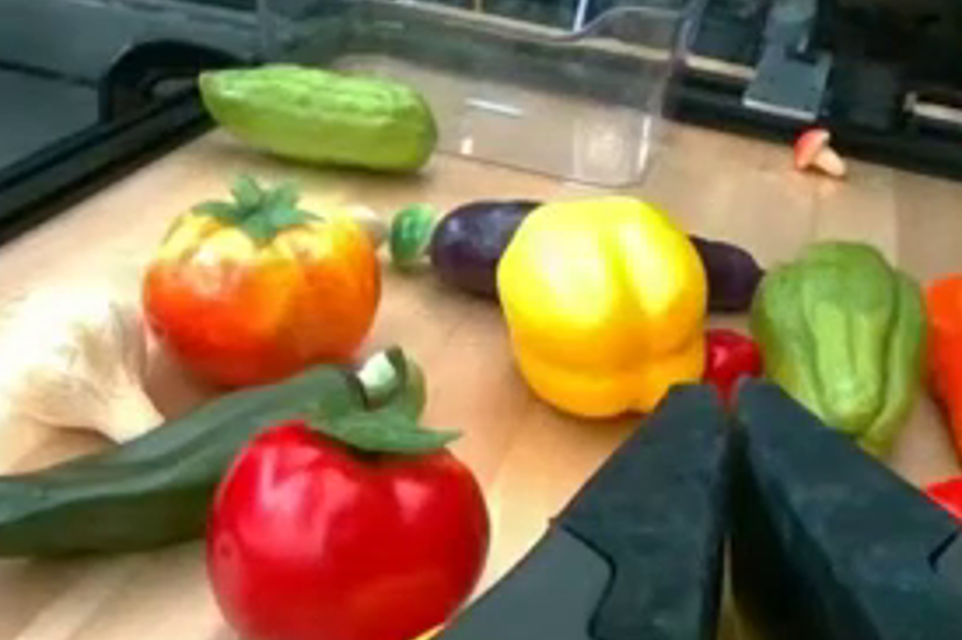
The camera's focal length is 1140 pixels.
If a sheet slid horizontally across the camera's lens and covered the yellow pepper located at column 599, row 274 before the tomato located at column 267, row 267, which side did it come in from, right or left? right
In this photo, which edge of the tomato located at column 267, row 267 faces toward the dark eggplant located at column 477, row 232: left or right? right
